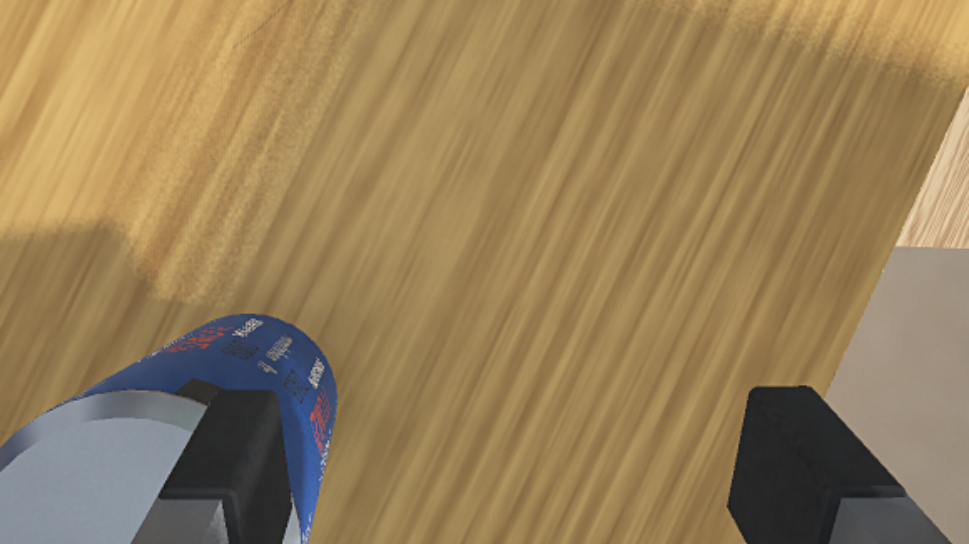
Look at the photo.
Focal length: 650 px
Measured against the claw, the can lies left.
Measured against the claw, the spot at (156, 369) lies left.
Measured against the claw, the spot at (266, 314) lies left.
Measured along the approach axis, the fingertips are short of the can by 0.3 in.
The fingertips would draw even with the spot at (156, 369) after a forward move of 1.3 in.
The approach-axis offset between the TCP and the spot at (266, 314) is 4.9 in.
